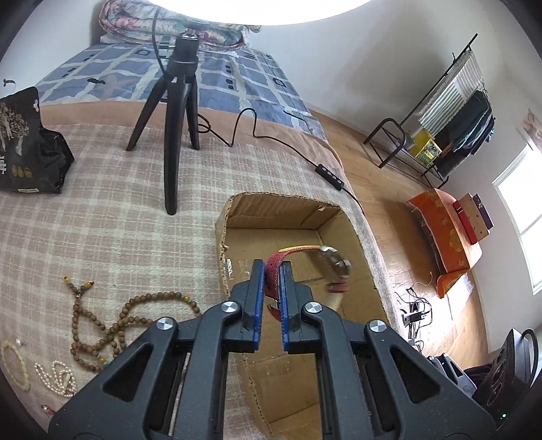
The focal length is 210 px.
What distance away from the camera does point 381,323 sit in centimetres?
6.4

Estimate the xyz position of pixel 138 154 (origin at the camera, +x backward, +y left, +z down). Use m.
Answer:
(-0.255, 0.196, -0.086)

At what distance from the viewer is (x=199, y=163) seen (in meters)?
0.298

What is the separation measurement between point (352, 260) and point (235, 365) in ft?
0.631

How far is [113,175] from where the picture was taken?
219 mm

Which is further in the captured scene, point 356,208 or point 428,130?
point 428,130

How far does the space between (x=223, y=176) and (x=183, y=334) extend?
0.262 metres

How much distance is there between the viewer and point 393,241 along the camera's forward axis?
3.438ft

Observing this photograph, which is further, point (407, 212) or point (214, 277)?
point (407, 212)

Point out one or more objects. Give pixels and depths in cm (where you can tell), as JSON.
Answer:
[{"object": "pearl strand", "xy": [59, 376]}, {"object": "black tripod", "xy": [176, 112], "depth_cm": 17.8}, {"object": "black bag", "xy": [24, 142]}, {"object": "wristwatch", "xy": [330, 262]}, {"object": "open cardboard box", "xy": [222, 244], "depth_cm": 17.4}, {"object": "cream bead bracelet", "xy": [14, 364]}]

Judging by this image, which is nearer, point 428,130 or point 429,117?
point 429,117

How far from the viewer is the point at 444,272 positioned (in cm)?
109.0

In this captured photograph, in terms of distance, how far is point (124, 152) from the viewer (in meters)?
0.244

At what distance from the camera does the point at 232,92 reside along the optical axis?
51.9 centimetres

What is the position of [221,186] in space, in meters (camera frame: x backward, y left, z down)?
(-0.290, 0.072, -0.038)

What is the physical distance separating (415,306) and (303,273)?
979 mm

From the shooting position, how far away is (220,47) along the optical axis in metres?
0.701

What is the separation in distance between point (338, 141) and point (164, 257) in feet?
4.973
